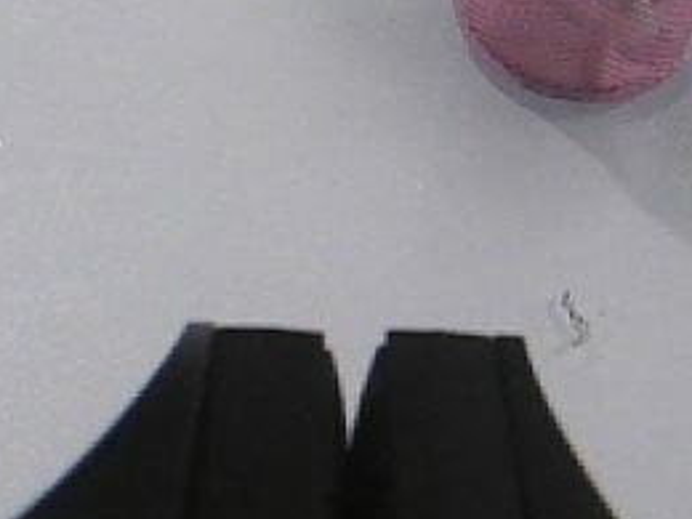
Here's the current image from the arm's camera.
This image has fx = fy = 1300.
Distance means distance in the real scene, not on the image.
Operator: What distance separates point column 99, row 161 from point column 586, row 83?
Robot: Close to 0.153 meters.
Operator: How far is point column 73, row 142 from me, looking through this camera?
Robot: That's 0.398 meters.
Operator: need distance point column 315, row 501 to point column 395, row 296
Robot: Roughly 0.285 meters.
Operator: I want to know how far point column 99, row 161 is from the camera.
Robot: It's about 0.395 meters away.
Operator: Give me the direct distance from point column 323, row 203 to point column 73, row 405.
Robot: It comes to 0.093 meters.
Operator: what is distance of point column 315, row 501 to the camera
Robot: The camera is 0.093 meters from point column 315, row 501.
